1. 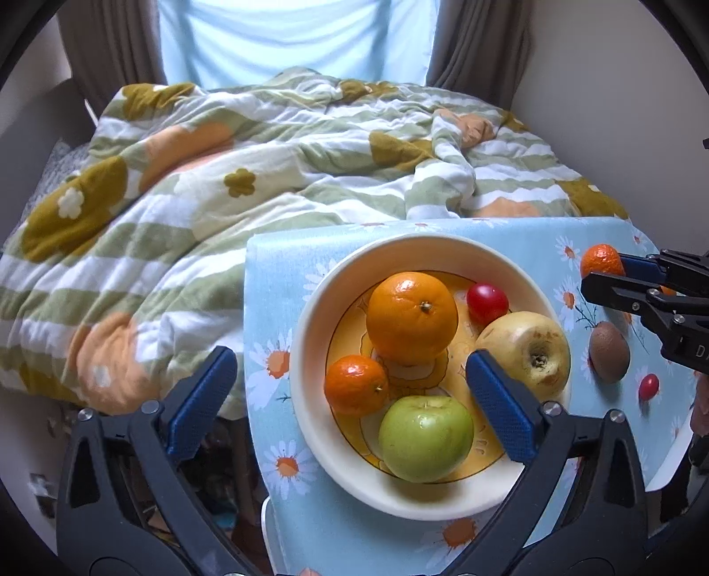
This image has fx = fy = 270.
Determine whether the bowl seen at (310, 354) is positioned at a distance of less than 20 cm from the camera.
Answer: yes
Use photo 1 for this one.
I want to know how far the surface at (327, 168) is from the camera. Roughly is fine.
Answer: 57 cm
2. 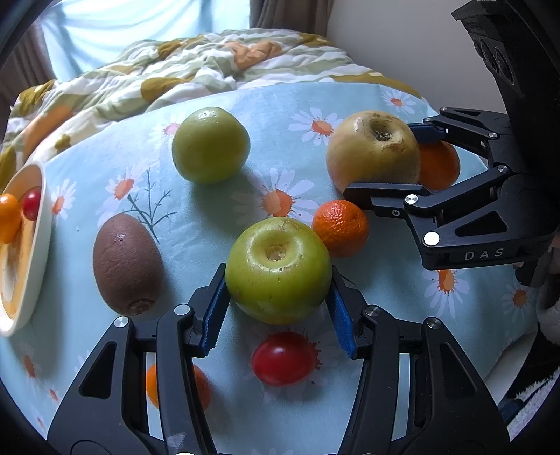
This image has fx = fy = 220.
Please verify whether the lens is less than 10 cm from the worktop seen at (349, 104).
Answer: no
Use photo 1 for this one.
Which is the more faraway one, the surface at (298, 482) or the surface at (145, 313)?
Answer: the surface at (145, 313)
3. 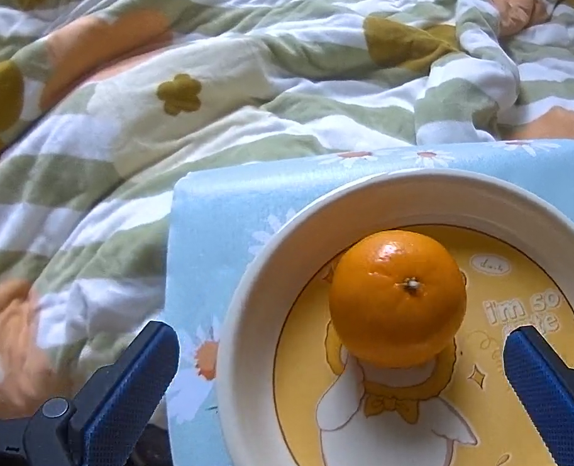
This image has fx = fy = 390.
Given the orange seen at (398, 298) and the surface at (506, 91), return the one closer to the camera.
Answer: the orange seen at (398, 298)
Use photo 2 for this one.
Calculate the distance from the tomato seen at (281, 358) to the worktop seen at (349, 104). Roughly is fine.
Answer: 26 cm
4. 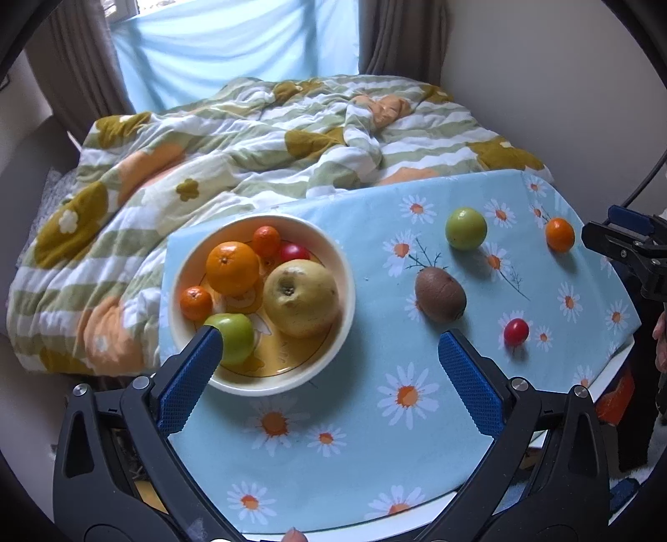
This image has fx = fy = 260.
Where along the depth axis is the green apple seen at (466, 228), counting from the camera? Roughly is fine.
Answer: 28 cm
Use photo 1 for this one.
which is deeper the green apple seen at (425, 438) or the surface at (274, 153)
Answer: the surface at (274, 153)
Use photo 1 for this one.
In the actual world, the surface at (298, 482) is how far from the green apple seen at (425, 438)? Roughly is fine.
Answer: 9 cm
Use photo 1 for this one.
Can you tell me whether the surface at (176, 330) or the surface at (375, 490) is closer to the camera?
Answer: the surface at (375, 490)
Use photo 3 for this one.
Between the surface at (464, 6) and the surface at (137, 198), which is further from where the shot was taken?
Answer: the surface at (464, 6)
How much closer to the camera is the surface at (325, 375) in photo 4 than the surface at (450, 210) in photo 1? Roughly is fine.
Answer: 23 cm
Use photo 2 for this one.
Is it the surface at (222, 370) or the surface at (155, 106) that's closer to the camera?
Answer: the surface at (222, 370)
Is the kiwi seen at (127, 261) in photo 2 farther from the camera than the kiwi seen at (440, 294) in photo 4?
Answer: no
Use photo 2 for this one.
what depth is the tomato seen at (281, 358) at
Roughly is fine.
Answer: 9 cm
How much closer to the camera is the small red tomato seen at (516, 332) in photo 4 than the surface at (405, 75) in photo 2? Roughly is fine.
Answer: 39 cm
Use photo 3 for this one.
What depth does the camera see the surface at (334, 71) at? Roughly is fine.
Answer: 56 cm
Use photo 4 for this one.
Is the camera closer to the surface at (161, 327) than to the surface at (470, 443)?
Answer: no
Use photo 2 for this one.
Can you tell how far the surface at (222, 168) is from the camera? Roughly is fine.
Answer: 14 cm
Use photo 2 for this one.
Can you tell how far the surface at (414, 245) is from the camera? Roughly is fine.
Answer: 15 cm
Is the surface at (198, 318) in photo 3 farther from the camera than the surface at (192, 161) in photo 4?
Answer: no
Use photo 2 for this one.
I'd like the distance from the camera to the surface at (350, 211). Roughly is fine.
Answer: 12 cm
